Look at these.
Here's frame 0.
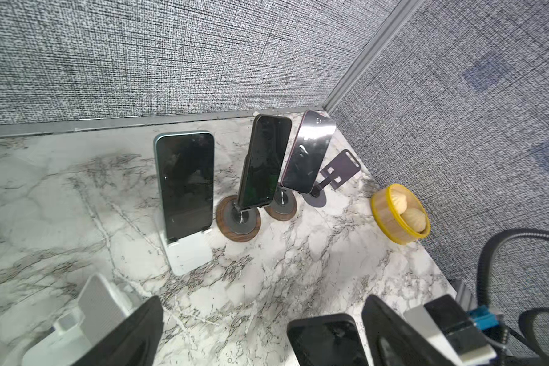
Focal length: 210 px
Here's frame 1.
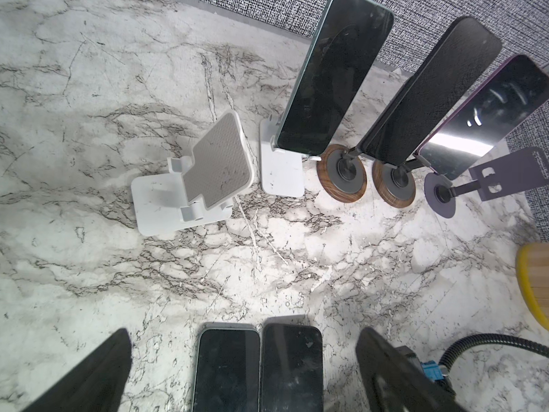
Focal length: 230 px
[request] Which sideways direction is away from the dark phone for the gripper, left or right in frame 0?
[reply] right
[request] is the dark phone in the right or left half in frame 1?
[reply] right
